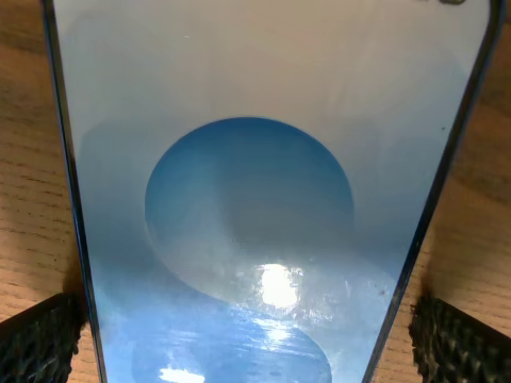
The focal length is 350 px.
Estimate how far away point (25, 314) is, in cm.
7.7
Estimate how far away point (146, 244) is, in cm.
7.9
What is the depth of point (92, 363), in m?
0.107
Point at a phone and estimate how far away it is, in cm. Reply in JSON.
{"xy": [262, 115], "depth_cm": 6.5}
